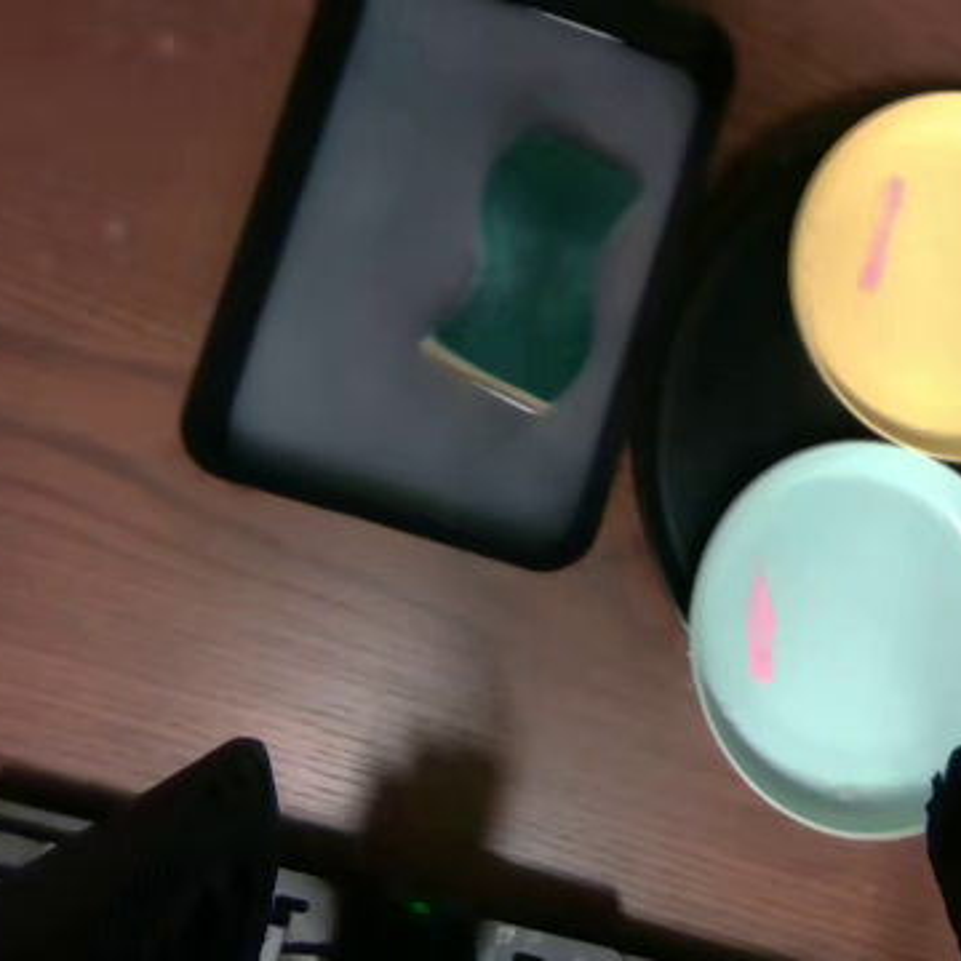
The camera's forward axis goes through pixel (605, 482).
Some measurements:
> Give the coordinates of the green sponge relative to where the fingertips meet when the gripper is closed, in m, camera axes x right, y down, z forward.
(-0.022, -0.163, 0.303)
